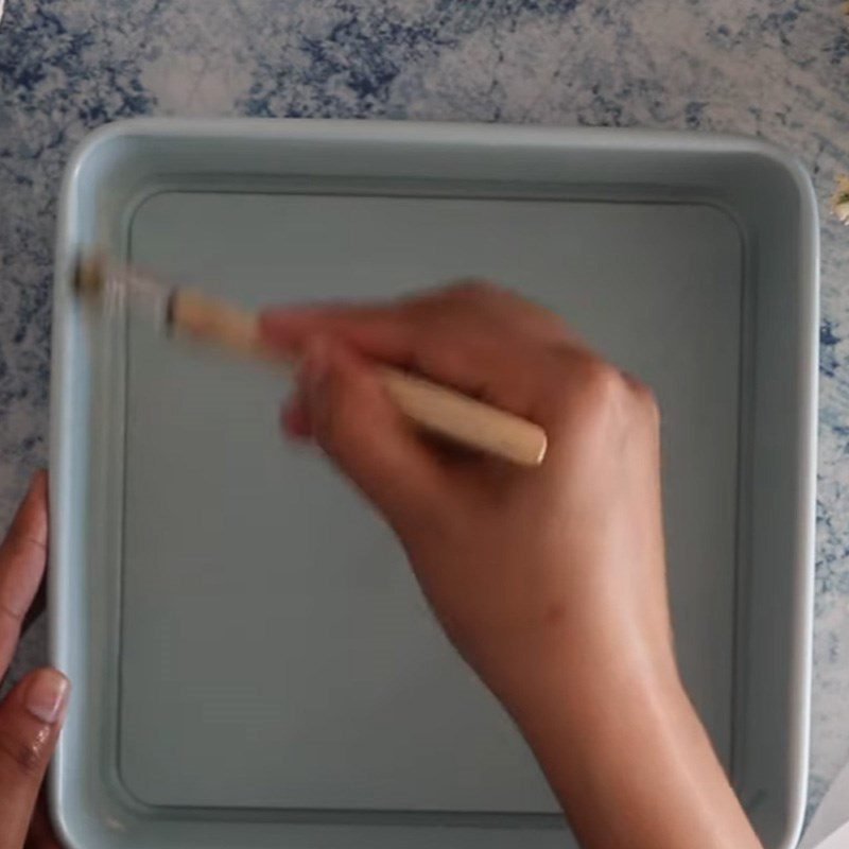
> The pastry brush length? Use a full sentence.
The span of the pastry brush along its longest direction is 16.5 centimetres.
> How far back from the lens is the pastry brush? Use a full sentence.
Along the camera's viewing axis, the pastry brush is 64.3 centimetres out.
